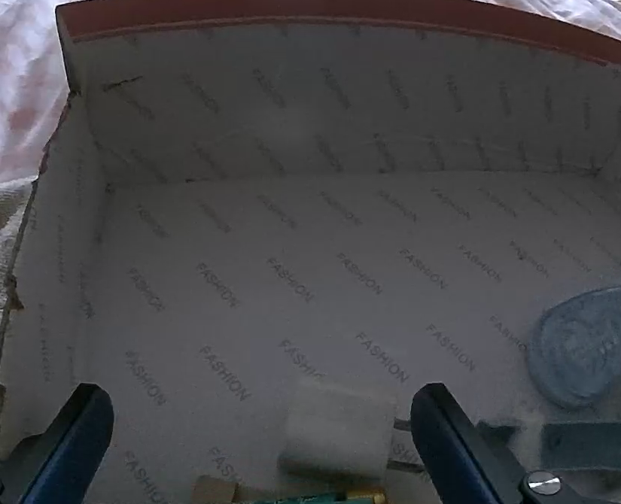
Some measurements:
What's the distance to point (x=65, y=456) from the camera position? (in inches) A rough figure will do. Return JSON.
=> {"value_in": 3}
Give a pixel on the white block, and its distance along the optical axis in inches. Return JSON.
=> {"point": [334, 429], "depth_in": 4}
Point to the open cardboard box. Return JSON.
=> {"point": [360, 122]}
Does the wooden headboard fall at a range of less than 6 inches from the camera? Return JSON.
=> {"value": null}
